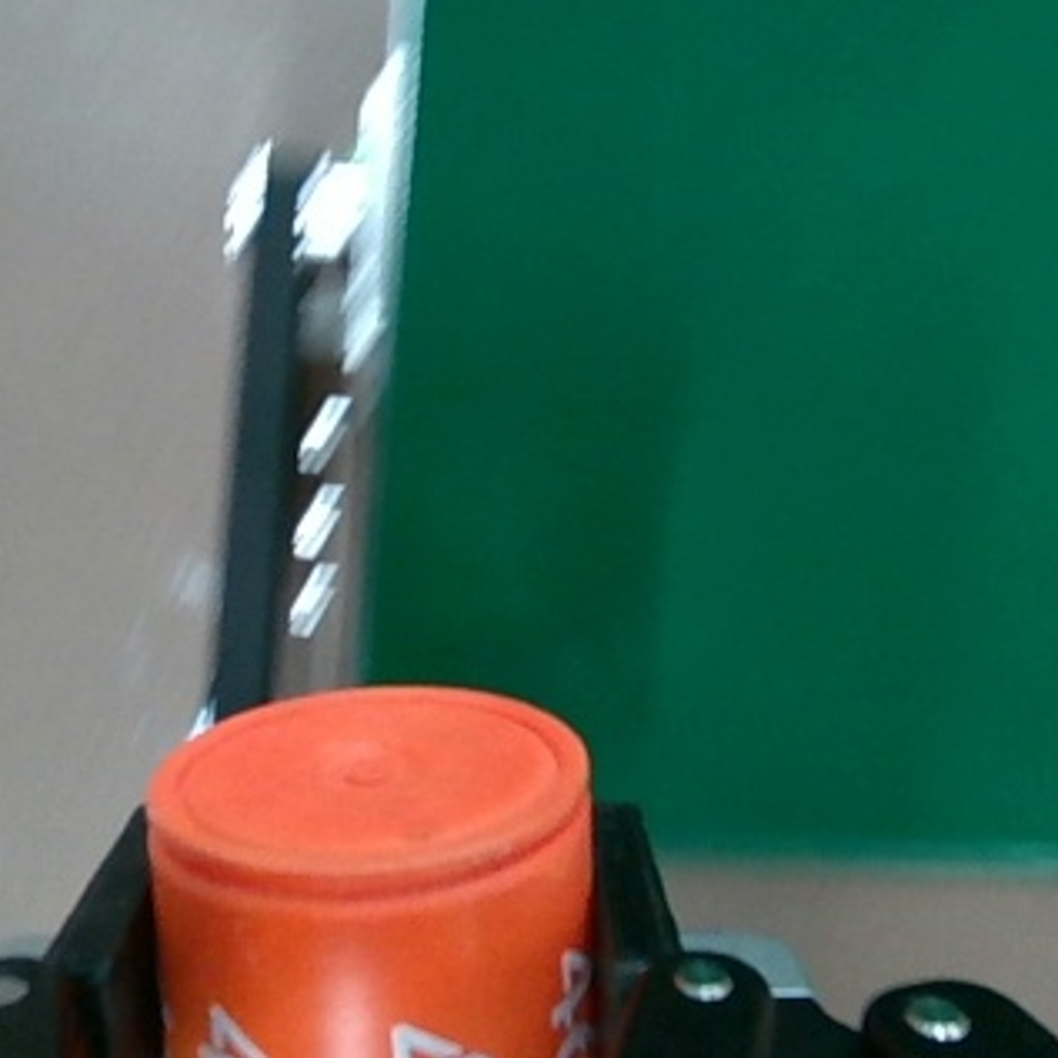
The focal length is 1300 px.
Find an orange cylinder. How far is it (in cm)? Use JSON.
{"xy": [368, 852], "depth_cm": 10.9}
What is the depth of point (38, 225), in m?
0.271
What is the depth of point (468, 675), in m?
0.218
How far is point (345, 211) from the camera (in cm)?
23.8
